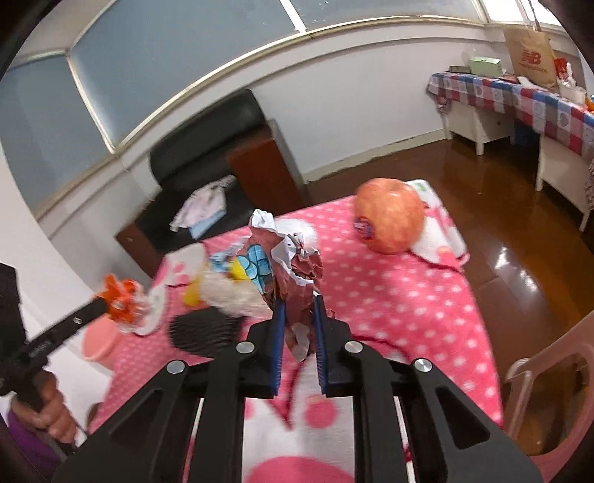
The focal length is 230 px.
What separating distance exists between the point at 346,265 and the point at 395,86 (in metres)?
1.525

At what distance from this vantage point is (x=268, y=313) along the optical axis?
0.711 feet

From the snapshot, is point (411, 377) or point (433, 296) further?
point (433, 296)

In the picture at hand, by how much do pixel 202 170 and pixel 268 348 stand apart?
1.312 m

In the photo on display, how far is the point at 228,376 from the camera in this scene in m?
0.061

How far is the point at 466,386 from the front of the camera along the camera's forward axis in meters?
0.106

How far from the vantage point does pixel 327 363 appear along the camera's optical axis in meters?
0.071

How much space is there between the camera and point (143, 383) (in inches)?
8.88

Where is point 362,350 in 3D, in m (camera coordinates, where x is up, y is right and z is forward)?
(-0.037, 0.023, 0.073)

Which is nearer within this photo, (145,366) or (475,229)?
(145,366)

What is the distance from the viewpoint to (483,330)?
0.128 m

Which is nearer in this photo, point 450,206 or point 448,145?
point 450,206

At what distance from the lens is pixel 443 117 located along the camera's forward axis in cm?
123.8

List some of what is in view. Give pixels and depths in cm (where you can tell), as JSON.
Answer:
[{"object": "pink chair", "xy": [549, 390]}, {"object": "blanket", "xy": [408, 297], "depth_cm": 18.7}, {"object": "orange wrapper", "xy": [122, 295], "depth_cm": 17.0}]

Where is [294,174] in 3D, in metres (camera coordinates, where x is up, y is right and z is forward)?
(0.290, -0.011, 0.916)

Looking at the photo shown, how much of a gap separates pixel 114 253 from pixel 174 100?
1051mm

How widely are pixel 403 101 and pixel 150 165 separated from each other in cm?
173.6

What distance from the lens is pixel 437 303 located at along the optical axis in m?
0.166
